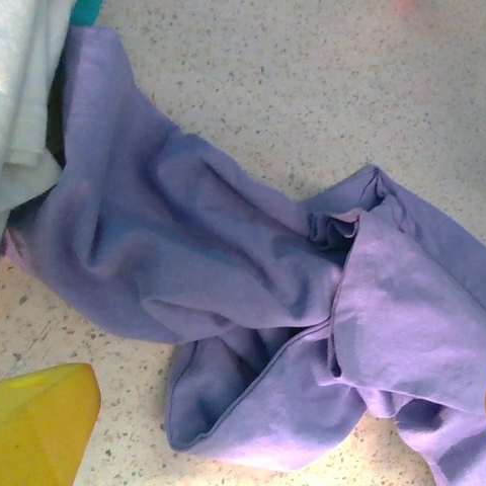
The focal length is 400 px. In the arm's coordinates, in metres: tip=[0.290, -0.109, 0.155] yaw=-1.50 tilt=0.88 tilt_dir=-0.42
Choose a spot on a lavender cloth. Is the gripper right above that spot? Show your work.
Lavender cloth: at (316, 313)
Spot straight below the gripper: (162, 366)
Error right in the image ≈ 0.073 m
Error up in the image ≈ 0.030 m
Image right, in the arm's axes = (cos(yaw), sin(yaw)) = (cos(-1.50), sin(-1.50)) = (0.071, -0.997)
Image up, in the arm's axes = (-sin(yaw), cos(yaw)) = (0.997, 0.071)
Move = error right × image right + error up × image up = 0.073 × (0.071, -0.997) + 0.030 × (0.997, 0.071) = (0.035, -0.071) m
Goal = tip + move = (0.290, -0.109) + (0.035, -0.071) = (0.325, -0.180) m
Distance to move = √(0.035² + (-0.071)²) = 0.079 m
Lined up (within 0.02 m)? 0.079 ≥ 0.02, so no
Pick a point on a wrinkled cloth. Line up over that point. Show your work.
Wrinkled cloth: at (12, 39)
Spot straight below the gripper: (162, 366)
Error right in the image ≈ -0.082 m
Error up in the image ≈ 0.123 m
Image right, in the arm's axes = (cos(yaw), sin(yaw)) = (cos(-1.50), sin(-1.50)) = (0.071, -0.997)
Image up, in the arm's axes = (-sin(yaw), cos(yaw)) = (0.997, 0.071)
Move = error right × image right + error up × image up = -0.082 × (0.071, -0.997) + 0.123 × (0.997, 0.071) = (0.117, 0.090) m
Goal = tip + move = (0.290, -0.109) + (0.117, 0.090) = (0.407, -0.019) m
Distance to move = √(0.117² + 0.090²) = 0.148 m
Lined up before moving (within 0.02 m)? 0.148 ≥ 0.02, so no
